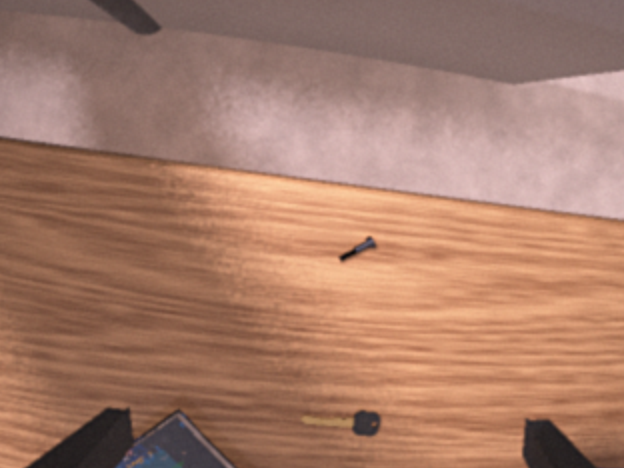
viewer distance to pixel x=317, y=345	38.4 centimetres
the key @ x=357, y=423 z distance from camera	39.3 centimetres
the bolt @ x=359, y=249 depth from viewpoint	36.9 centimetres
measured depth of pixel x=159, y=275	36.8 centimetres
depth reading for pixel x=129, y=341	37.4 centimetres
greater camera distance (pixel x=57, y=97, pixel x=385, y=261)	Pixel x=57, y=97
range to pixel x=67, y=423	38.0 centimetres
